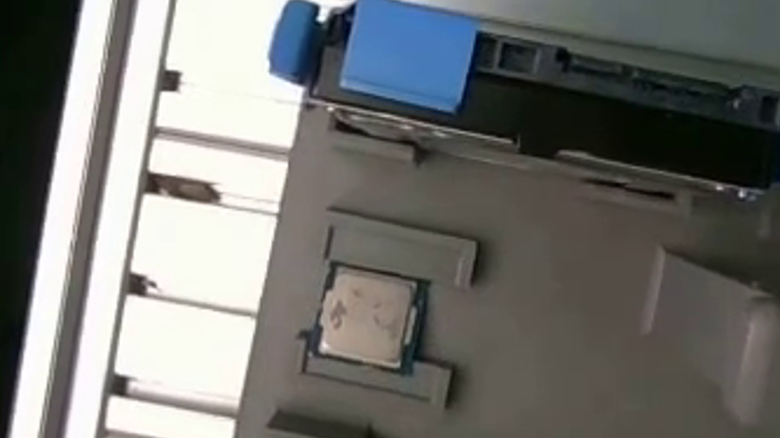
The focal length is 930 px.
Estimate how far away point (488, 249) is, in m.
0.347
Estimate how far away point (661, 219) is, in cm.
34.5
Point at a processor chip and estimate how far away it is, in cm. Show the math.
Pixel: (368, 317)
Endpoints: (321, 308), (413, 326)
Apparent span = √((413 - 321)² + (326 - 308)²) = 94 px
Real span ≈ 3.4 cm
Depth = focal length × real span / apparent span = 930 × 3.4 / 94 = 33.6 cm
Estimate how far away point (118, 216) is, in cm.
35.7
